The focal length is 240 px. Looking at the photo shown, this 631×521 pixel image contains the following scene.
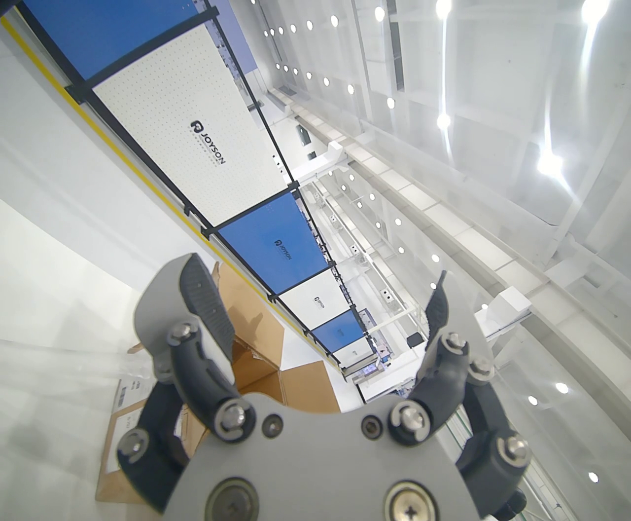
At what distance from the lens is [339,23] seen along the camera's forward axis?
5.98m

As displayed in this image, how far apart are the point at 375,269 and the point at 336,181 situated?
12.422 feet

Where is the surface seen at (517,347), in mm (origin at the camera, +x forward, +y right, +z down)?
(5490, 4756, 2124)

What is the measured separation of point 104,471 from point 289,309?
3.77m

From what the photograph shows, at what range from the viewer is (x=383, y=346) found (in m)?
6.89

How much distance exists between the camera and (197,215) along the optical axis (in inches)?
95.22

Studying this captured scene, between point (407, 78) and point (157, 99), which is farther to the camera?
point (407, 78)

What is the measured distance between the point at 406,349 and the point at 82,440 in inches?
300.73

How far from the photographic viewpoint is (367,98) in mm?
6631

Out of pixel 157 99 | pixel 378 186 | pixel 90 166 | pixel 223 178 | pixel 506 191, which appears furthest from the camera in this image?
pixel 378 186

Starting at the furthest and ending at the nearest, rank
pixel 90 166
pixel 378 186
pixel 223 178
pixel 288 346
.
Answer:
pixel 378 186, pixel 288 346, pixel 223 178, pixel 90 166

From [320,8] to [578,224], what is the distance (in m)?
8.40

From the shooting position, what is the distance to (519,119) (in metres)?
3.96

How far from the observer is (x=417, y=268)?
8.03m

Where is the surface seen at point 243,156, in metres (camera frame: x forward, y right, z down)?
(2.208, -0.742, -0.991)

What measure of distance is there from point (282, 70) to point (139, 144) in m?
9.63

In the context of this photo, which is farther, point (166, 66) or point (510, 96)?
point (510, 96)

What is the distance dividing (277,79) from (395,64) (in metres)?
5.68

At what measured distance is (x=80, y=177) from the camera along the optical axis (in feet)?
4.14

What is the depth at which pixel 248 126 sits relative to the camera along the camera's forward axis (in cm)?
205.7

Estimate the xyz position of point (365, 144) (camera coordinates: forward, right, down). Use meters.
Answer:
(7.744, 1.439, -3.832)

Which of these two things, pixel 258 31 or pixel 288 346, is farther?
pixel 258 31

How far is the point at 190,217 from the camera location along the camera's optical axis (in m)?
2.40
